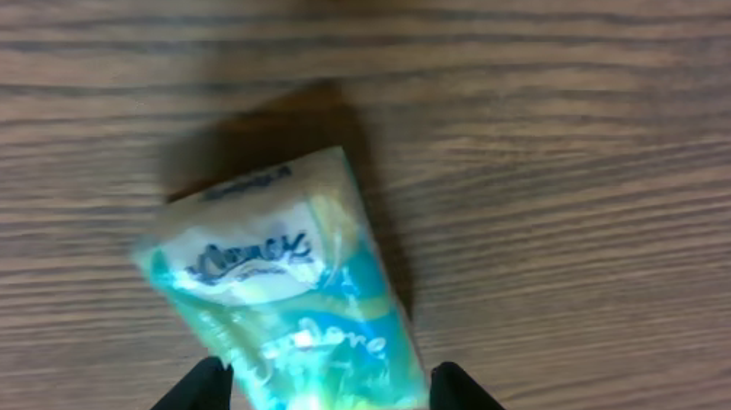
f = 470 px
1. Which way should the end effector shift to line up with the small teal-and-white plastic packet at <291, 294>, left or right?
left
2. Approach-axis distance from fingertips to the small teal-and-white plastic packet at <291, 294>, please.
20 millimeters
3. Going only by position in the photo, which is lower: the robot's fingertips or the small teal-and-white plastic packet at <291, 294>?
the robot's fingertips
